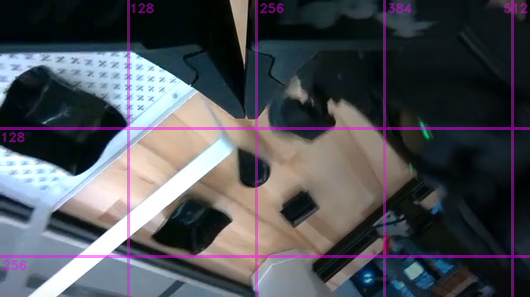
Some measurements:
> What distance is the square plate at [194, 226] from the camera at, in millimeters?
416 mm.
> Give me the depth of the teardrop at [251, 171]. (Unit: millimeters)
399 mm.
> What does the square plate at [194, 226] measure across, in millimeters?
78 mm.
